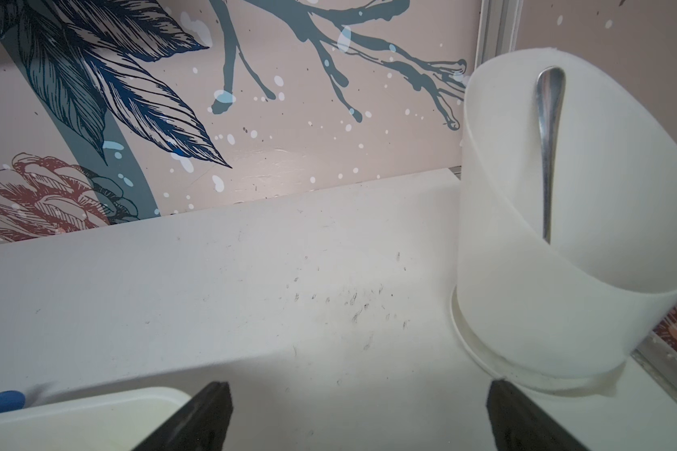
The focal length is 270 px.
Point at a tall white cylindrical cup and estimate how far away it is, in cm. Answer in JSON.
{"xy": [556, 293], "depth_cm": 13.4}
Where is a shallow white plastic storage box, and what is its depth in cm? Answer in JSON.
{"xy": [73, 409], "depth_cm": 14.9}
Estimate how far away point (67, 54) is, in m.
0.375
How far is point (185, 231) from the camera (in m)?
0.389
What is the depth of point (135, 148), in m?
0.445
